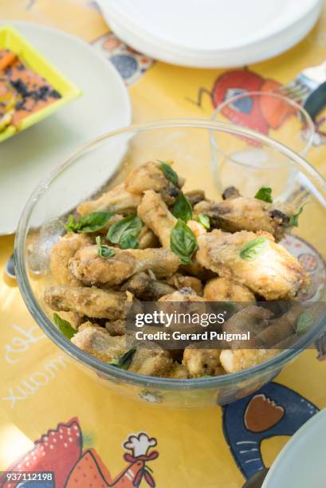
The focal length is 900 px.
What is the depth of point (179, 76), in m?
0.97
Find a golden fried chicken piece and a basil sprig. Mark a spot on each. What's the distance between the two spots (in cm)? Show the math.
Golden fried chicken piece: at (255, 268), depth ≈ 69.1 cm
Basil sprig: at (88, 222), depth ≈ 73.6 cm
Difference in the image plane ≈ 13.6 cm
Depth difference = 73.6 − 69.1 = 4.5 cm
Total distance = √(difference in the image plane² + depth difference²) = √(13.6² + 4.5²) = 14.3 cm
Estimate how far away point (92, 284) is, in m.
0.70
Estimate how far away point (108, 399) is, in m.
0.74
